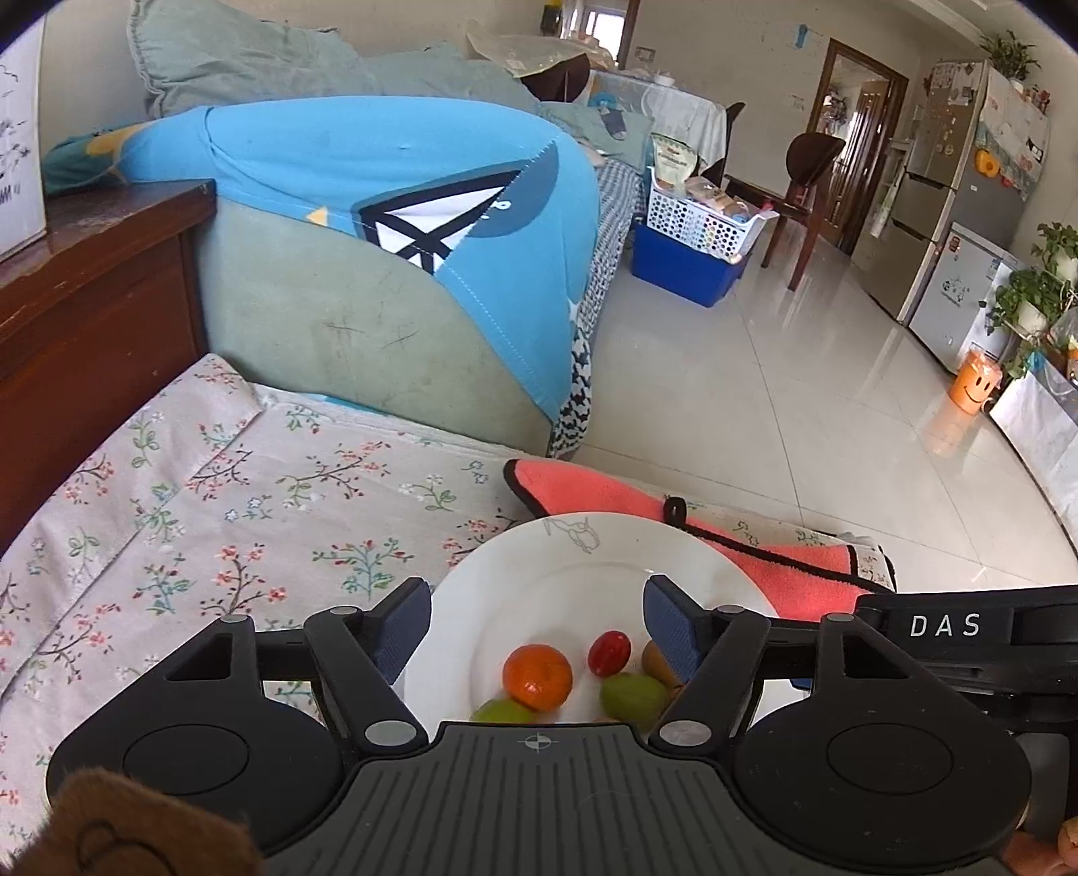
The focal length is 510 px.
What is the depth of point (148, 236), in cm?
23.8
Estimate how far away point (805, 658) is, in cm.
8.4
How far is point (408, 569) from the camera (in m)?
0.285
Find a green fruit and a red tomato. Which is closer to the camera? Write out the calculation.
Green fruit: at (496, 709), depth ~ 19.9 cm
Red tomato: at (612, 649), depth ~ 23.7 cm
Comparison: 19.9 < 23.7
Answer: green fruit
